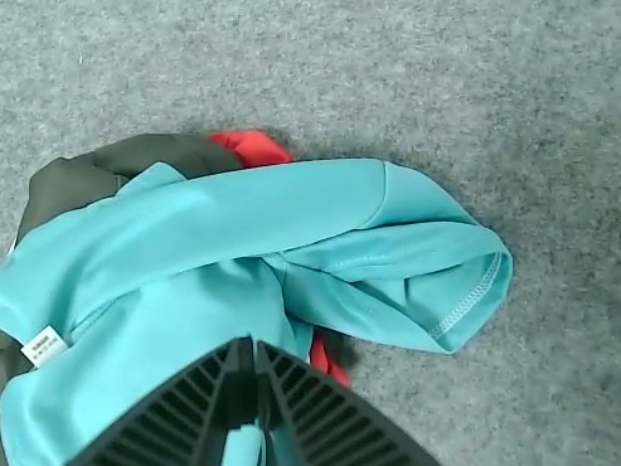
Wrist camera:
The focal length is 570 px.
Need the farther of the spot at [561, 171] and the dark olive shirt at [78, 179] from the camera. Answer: spot at [561, 171]
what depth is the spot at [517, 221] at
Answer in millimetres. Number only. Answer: 293
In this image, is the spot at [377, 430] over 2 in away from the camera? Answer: Yes.
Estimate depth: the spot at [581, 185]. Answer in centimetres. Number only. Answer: 29.2
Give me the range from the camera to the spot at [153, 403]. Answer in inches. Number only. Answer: 4.1
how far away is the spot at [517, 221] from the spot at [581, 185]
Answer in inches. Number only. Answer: 1.4
